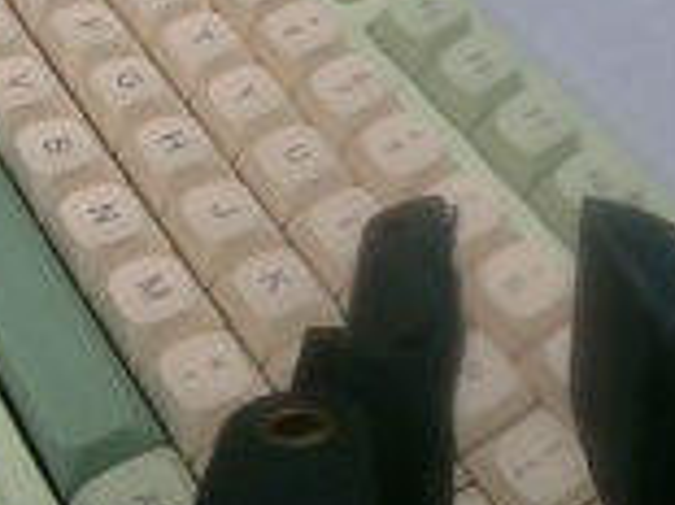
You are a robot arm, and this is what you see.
Q: Depth check: which is nearer the camera, point (x=180, y=333) or point (x=664, y=41)?
A: point (x=180, y=333)
Q: Please give distance of point (x=664, y=41) from point (x=45, y=106). Give it in cm. No need to be exact.
A: 18
Q: How far away from the viewer does point (x=259, y=385) sit? Give it in cm. No need to be exact.
A: 16
Q: If I drew a straight line from point (x=394, y=102) to point (x=259, y=385), how long would it be? Give it in cm. No need to be exact.
A: 7
